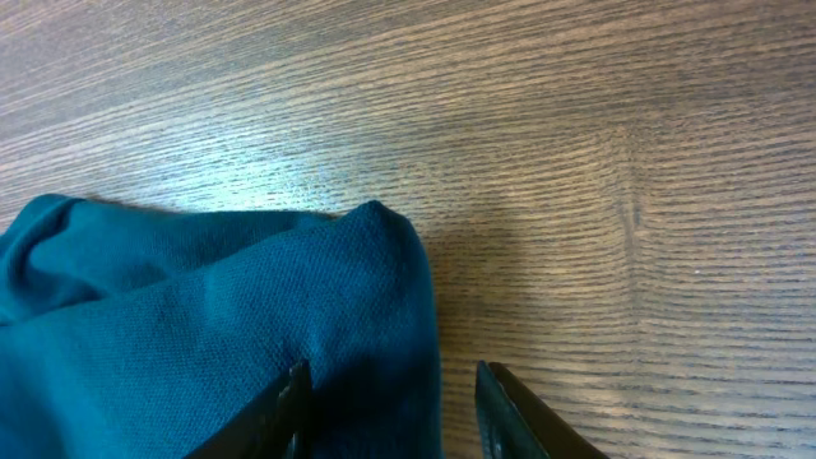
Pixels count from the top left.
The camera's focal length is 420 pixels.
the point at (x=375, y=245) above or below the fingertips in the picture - above
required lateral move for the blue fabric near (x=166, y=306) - left
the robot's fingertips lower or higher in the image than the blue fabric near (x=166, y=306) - lower
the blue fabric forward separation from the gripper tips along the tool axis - 3.1 centimeters
